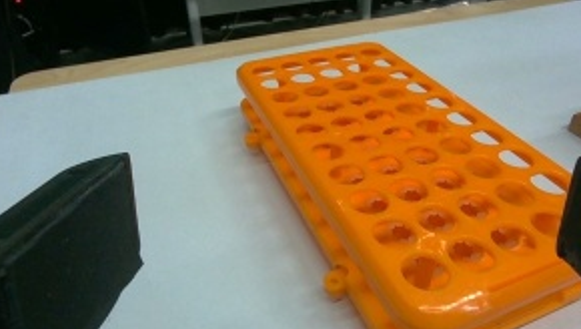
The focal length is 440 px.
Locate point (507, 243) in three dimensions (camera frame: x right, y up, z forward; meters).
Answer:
(0.096, -0.035, 0.188)

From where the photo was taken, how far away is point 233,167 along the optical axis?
1.012ft

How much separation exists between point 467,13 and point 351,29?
18.8 centimetres

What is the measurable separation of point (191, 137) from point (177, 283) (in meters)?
0.140

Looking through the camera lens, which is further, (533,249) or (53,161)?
(53,161)

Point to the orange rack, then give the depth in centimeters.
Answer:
(403, 185), 21.7 centimeters

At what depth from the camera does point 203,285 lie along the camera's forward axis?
22.9 cm

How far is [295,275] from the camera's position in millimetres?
233

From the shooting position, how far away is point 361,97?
290mm

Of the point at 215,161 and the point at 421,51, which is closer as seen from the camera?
the point at 215,161

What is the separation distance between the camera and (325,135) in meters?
0.250

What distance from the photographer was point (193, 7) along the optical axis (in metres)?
1.674

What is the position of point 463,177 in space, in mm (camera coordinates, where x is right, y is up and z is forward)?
(87, -7, 216)

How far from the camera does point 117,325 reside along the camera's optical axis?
0.212m

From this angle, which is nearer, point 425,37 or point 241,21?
point 425,37

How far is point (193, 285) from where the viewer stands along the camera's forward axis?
0.230m

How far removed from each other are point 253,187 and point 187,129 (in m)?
0.094

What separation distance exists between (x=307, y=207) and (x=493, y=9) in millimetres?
561
